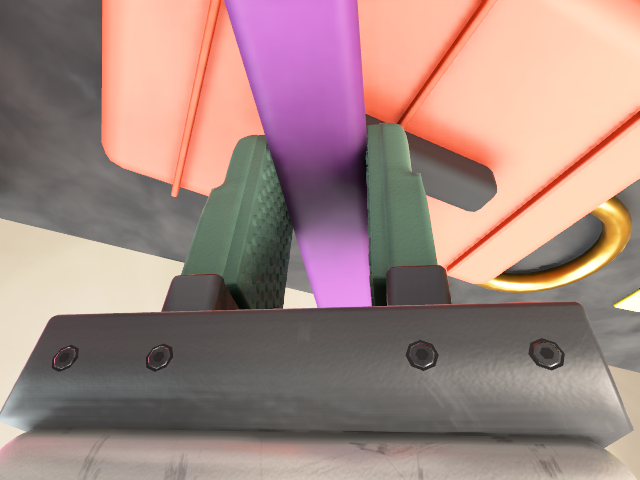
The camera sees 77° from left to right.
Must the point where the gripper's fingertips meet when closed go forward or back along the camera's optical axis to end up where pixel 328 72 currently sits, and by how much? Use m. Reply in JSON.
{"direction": "back", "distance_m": 0.038}

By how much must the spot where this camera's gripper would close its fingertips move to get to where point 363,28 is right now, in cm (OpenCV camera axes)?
(1.3, -5.2, 0.8)

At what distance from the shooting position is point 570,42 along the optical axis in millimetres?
137

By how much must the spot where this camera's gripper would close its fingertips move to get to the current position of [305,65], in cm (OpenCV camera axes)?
(-0.5, -1.9, -3.9)

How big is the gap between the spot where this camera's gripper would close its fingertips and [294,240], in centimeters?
22.3

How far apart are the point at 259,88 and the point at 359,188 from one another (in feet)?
0.14

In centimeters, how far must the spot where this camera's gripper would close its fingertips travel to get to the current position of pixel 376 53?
5.2

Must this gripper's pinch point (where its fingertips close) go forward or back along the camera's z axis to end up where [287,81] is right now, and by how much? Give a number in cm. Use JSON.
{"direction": "back", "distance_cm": 3.5}

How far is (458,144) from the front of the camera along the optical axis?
0.17 meters

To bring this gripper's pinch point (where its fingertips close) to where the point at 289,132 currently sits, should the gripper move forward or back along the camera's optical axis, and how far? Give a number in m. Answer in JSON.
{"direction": "back", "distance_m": 0.024}

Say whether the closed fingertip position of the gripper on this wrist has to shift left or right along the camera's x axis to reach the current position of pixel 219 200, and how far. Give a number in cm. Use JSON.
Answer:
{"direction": "left", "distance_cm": 2.7}

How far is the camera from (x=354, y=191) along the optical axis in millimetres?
121

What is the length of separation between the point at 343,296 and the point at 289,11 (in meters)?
0.11

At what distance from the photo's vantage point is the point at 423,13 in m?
0.13

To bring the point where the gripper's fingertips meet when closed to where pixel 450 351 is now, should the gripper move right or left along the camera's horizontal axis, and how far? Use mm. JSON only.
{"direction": "right", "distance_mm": 18}

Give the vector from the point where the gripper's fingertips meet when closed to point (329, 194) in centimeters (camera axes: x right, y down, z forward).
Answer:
(0.1, 0.6, -0.7)

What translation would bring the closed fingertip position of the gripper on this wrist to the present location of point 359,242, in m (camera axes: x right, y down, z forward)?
(0.012, 0.021, 0.010)

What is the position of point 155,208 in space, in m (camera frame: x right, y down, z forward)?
(-0.135, -0.026, 0.329)

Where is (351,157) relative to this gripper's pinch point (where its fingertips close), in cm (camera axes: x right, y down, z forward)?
(0.7, -0.3, -1.9)

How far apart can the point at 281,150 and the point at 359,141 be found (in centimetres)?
2.1
